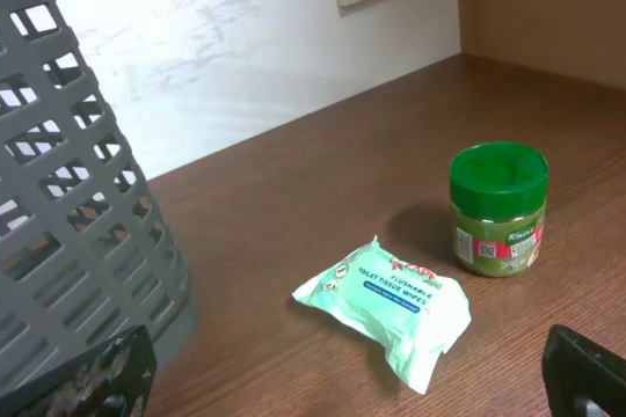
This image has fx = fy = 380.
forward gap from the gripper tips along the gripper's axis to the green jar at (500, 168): 181 millimeters
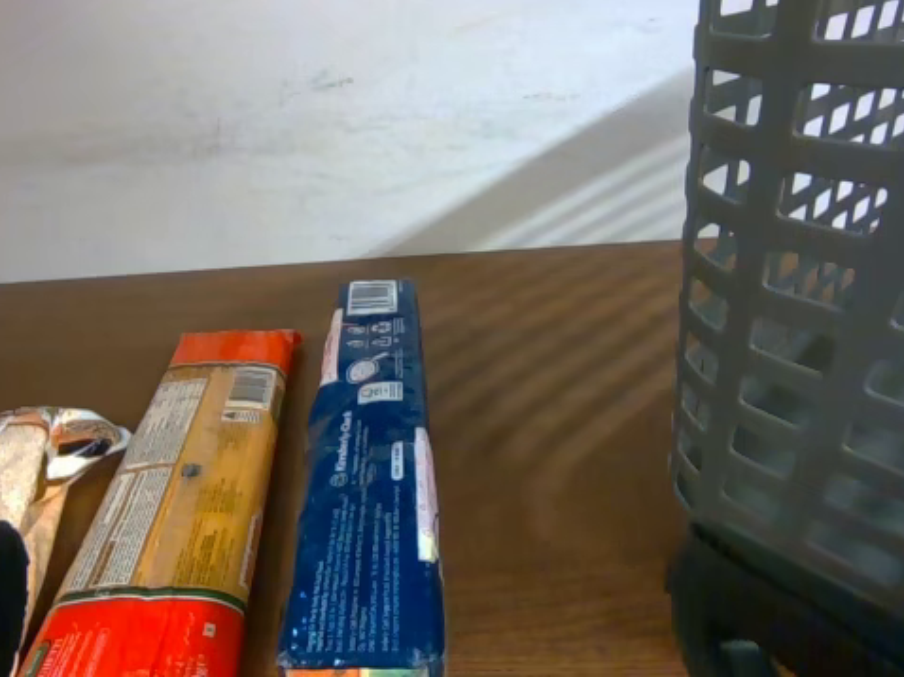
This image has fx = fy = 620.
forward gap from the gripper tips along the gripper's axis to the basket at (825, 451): 85 millimeters
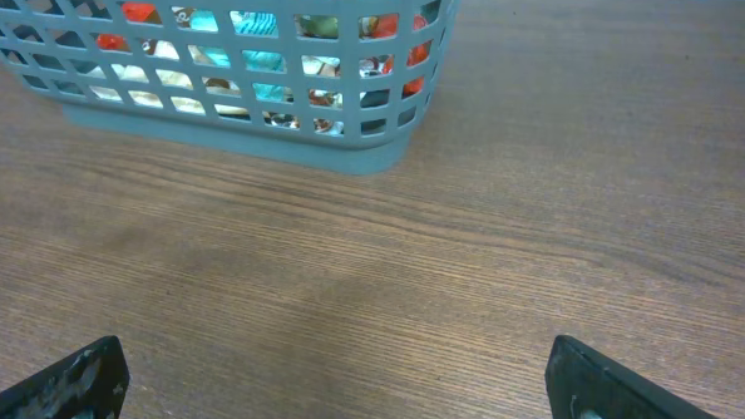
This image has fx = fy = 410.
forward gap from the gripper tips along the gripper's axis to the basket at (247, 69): 188 millimeters
